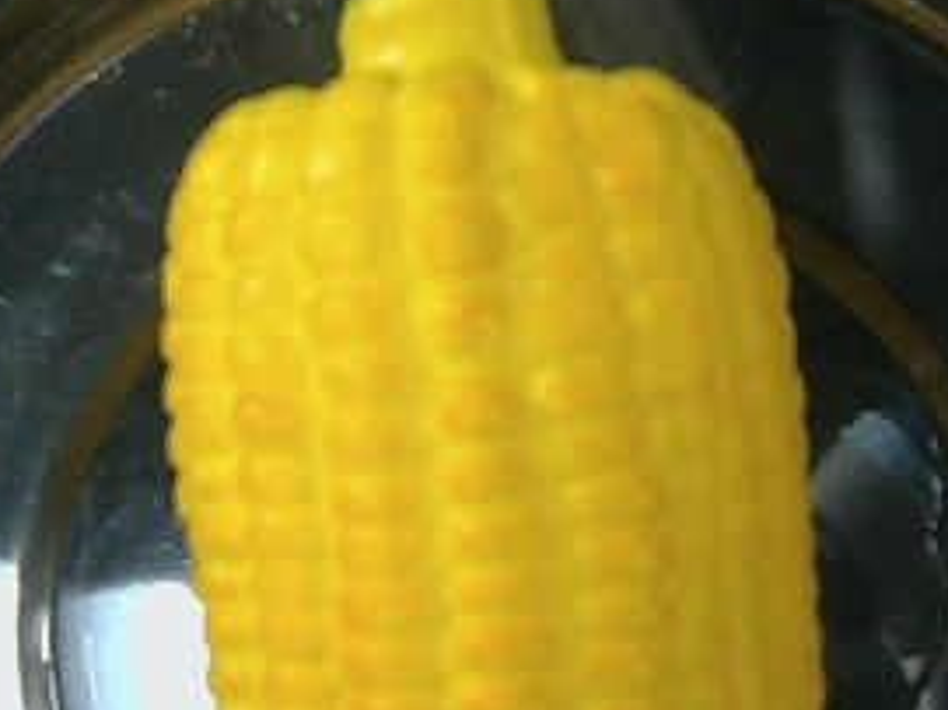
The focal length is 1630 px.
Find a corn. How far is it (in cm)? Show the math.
Position in the image: (494, 655)
Opposite edges: (213, 648), (816, 609)
Size in pixels = √((816 - 213)² + (648 - 609)²) = 604 px
Real size ≈ 5.2 cm
Distance from the camera = focal length × real size / size in pixels = 1630 × 5.2 / 604 = 14.0 cm
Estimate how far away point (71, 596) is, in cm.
22.9
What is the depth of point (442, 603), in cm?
12.8
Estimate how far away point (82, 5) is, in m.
0.19
